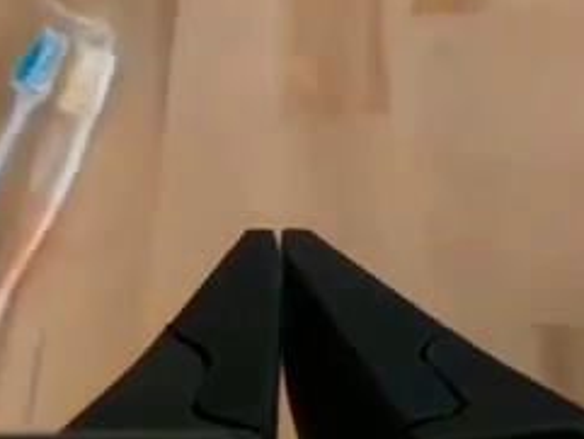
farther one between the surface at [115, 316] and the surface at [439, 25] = The surface at [439, 25].
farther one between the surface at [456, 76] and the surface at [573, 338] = The surface at [456, 76].
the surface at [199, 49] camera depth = 316 mm.
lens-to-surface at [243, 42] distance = 317 mm.
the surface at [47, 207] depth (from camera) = 286 mm.
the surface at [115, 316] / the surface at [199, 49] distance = 114 mm.
